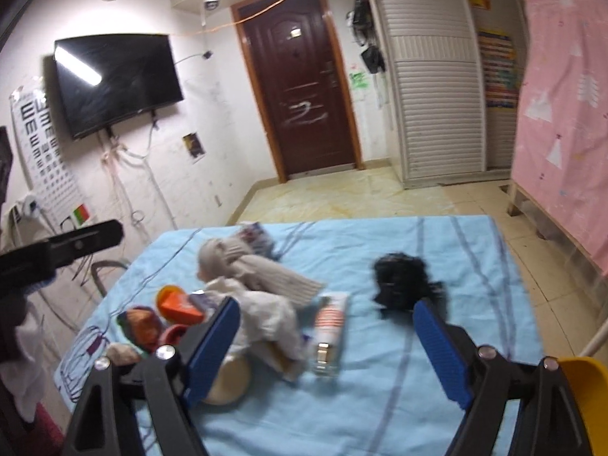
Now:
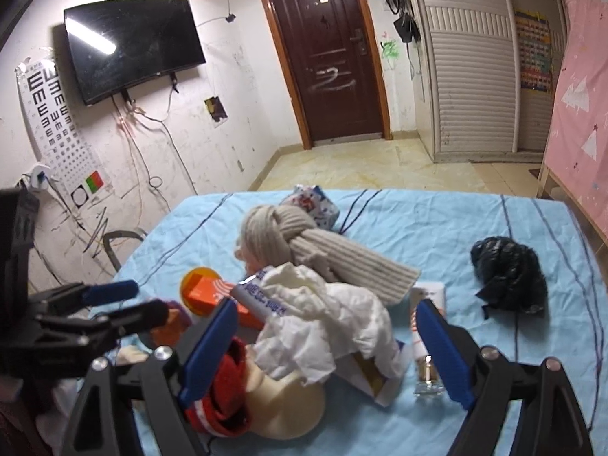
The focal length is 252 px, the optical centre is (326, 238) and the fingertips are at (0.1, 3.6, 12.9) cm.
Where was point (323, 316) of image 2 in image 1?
[242, 311]
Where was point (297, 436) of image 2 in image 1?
[229, 402]
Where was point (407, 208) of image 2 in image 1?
[332, 235]
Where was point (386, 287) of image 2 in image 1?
[296, 295]
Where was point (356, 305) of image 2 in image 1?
[263, 304]
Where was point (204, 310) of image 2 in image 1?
[173, 316]
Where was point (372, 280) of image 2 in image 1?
[286, 290]
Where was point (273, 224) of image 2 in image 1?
[218, 252]
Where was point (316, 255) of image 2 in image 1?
[247, 273]
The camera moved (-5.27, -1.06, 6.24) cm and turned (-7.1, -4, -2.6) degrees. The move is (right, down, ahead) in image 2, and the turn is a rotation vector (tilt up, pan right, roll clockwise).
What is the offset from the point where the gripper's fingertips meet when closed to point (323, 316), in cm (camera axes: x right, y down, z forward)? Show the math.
Same point in image 1: (242, 311)
Lens distortion: too large to triangulate
Depth by eye ≈ 12.5 cm
Right of the camera = (x − centre x) × depth ÷ focal length = (323 − 326) × 12.5 ÷ 252 = -0.1 cm
Down from the camera = (y − centre y) × depth ÷ focal length = (316 − 238) × 12.5 ÷ 252 = 3.9 cm
From the fingertips = (right, down, depth) − fingertips = (-0.1, 3.9, 12.5) − (0.1, 3.6, 12.9) = (-0.2, 0.3, -0.4) cm
Between the fingers? yes
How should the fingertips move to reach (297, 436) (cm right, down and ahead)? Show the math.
Same point in image 1: (229, 402)
Lens distortion: too large to triangulate
Depth by eye ≈ 11.0 cm
Right of the camera ≈ -1.6 cm
Down from the camera ≈ 11.4 cm
From the fingertips = (right, down, depth) − fingertips = (-1.6, 11.4, 11.0) − (0.1, 3.6, 12.9) = (-1.7, 7.8, -1.9) cm
Between the fingers? no
